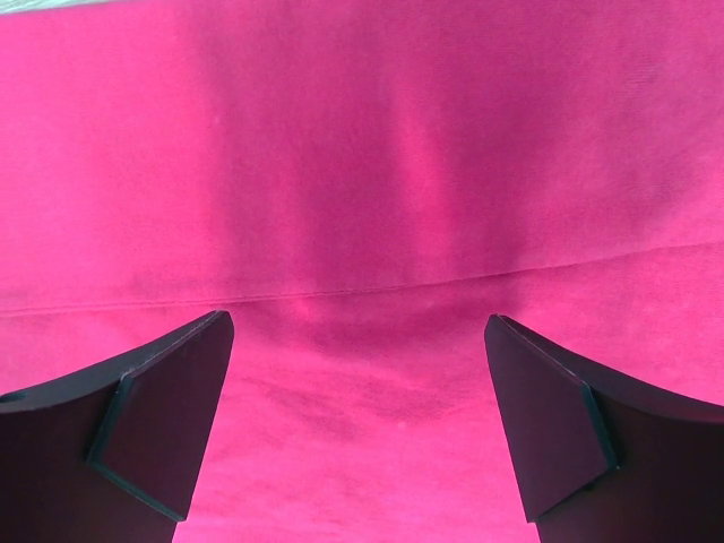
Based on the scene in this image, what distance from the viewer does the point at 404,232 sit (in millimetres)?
158

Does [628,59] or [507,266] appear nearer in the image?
[628,59]

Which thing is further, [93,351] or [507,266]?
[93,351]

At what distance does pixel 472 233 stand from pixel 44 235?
17.4 cm

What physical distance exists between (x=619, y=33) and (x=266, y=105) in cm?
11.1

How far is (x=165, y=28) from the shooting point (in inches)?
6.05

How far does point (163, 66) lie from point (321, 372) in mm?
130

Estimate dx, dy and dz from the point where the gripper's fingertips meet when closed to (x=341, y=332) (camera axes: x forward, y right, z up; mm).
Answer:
(25, -6, -6)

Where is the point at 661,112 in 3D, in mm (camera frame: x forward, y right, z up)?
(130, 88, 47)

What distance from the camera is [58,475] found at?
6.7 centimetres

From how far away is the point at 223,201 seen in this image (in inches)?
6.58

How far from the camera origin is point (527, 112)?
0.451 feet

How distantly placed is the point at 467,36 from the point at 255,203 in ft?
0.299

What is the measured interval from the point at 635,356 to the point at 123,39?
21.8 centimetres

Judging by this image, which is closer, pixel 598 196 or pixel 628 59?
pixel 628 59

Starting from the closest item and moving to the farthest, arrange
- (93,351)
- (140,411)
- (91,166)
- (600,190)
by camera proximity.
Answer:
(140,411) < (600,190) < (91,166) < (93,351)

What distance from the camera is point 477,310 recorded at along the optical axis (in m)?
0.162

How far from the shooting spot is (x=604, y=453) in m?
0.077

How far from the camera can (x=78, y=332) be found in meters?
0.194

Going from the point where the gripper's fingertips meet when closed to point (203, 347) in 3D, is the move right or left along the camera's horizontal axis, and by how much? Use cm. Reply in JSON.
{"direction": "left", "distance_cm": 4.3}

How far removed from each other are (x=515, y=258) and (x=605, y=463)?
8.7 cm

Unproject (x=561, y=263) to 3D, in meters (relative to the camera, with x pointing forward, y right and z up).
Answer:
(0.154, 0.069, 0.003)

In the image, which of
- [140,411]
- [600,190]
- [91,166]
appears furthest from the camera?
[91,166]

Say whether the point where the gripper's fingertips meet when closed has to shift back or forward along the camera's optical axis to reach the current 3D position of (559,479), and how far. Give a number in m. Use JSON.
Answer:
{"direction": "back", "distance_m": 0.055}

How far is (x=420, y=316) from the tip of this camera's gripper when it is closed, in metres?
0.030

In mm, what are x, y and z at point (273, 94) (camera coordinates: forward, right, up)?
(154, -32, 62)

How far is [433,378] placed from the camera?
0.174m
